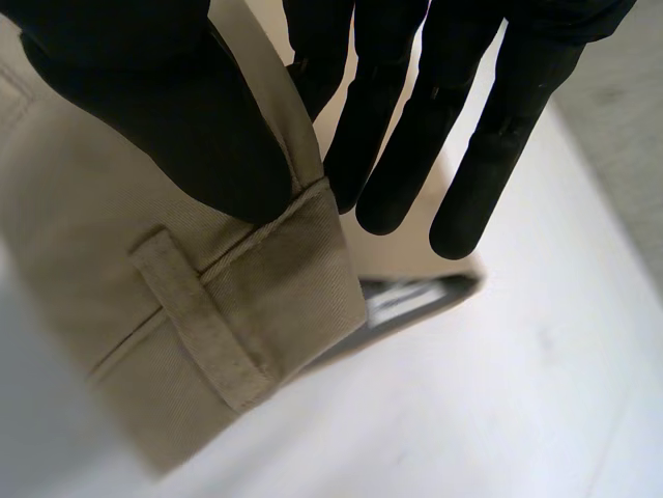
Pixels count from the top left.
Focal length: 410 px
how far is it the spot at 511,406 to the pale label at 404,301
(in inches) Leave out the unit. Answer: 4.8
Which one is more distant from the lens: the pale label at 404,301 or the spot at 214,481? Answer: pale label at 404,301
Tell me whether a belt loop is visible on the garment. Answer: Yes, a belt loop is visible on the garment's waistband.
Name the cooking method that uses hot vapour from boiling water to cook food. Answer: Steaming
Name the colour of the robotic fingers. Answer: Black
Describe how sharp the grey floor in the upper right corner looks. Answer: Blurry and out of focus
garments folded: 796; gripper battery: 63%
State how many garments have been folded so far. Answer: 796 garments have been folded so far.
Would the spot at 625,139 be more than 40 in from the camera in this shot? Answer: Nope.
